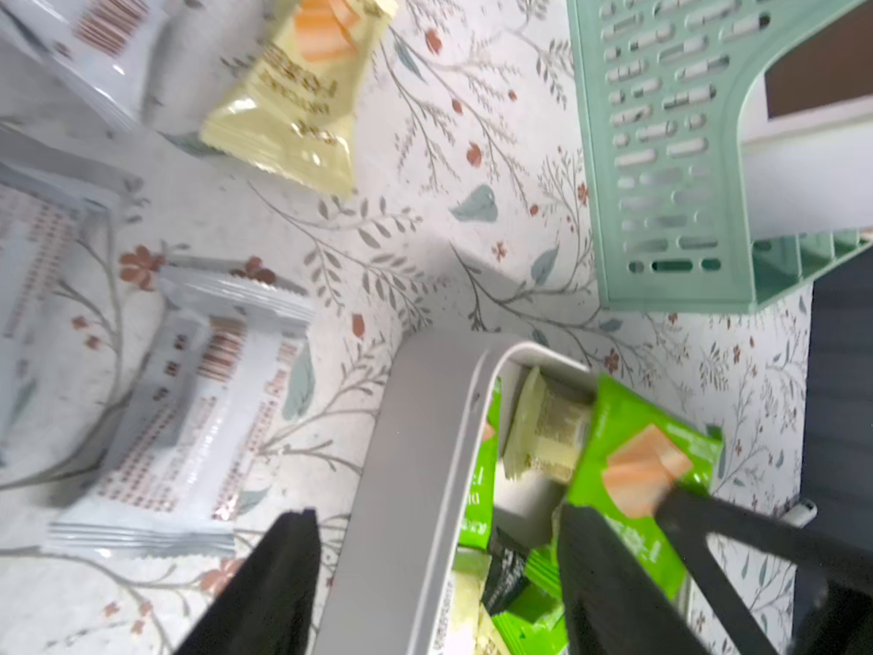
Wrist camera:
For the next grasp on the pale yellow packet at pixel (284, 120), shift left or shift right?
left
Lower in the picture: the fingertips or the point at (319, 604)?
The point at (319, 604).
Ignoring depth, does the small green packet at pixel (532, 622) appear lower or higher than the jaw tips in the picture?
Lower.
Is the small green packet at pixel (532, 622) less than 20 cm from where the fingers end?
Yes.
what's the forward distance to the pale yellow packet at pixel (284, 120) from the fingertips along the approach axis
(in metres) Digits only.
0.112
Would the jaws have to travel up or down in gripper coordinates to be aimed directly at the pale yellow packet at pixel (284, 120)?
up
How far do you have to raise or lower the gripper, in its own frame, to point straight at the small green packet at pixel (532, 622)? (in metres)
0.141 down
